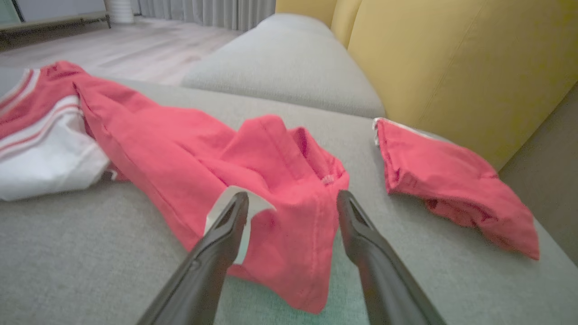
What's the camera depth reading for the spot at pixel (249, 267)?
[A] 19.0 centimeters [B] 27.5 centimeters [C] 13.1 centimeters [D] 9.1 centimeters
Answer: [C]
What's the camera depth reading for the yellow backrest at pixel (452, 58)?
[A] 20.1 centimeters [B] 9.4 centimeters [C] 43.1 centimeters [D] 4.4 centimeters
Answer: [C]
What's the camera depth reading for the spot at pixel (249, 66)?
[A] 58.6 centimeters [B] 117.2 centimeters [C] 29.3 centimeters
Answer: [A]
What's the camera depth reading for the spot at pixel (314, 228)?
[A] 8.9 centimeters [B] 12.9 centimeters [C] 18.6 centimeters
Answer: [B]
